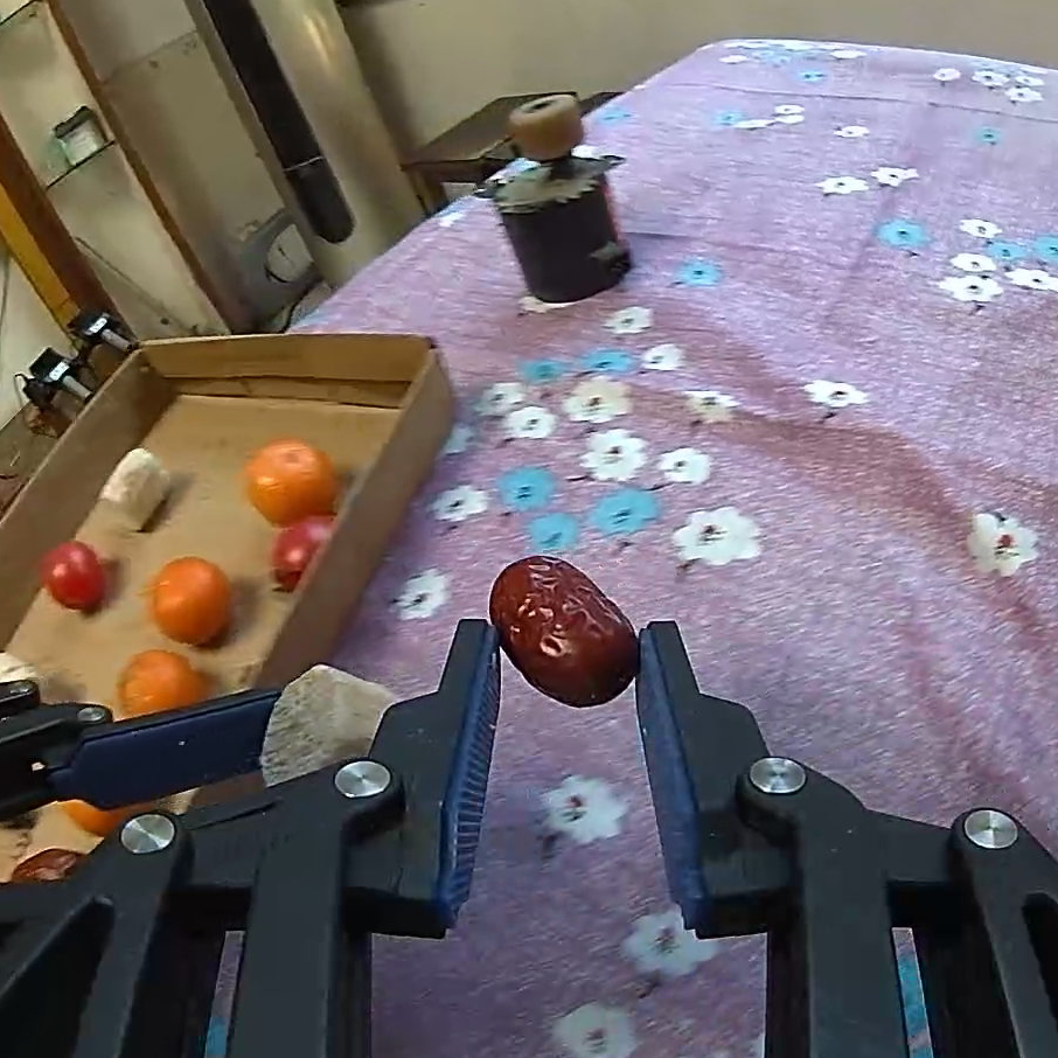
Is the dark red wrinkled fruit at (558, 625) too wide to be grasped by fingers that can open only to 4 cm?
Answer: Nope
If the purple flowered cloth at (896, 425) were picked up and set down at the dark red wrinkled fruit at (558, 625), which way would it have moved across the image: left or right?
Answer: Left
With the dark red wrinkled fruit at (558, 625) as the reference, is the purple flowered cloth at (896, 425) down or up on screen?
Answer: Up
